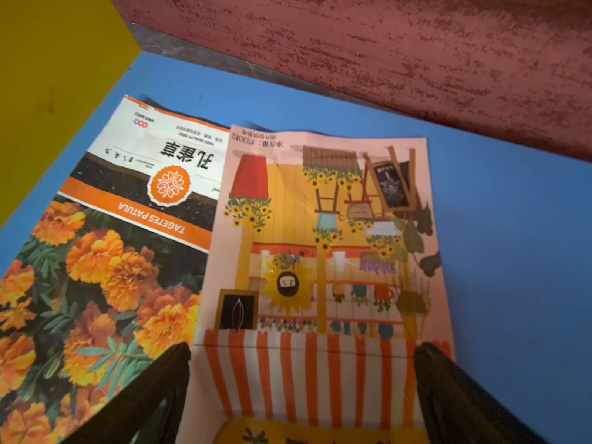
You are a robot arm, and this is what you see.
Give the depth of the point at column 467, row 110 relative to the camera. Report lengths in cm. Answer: 31.0 centimetres
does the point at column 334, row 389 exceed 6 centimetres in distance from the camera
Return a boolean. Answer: True
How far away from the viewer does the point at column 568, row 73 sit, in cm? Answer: 23.6 centimetres
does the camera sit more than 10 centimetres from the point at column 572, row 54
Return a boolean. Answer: True
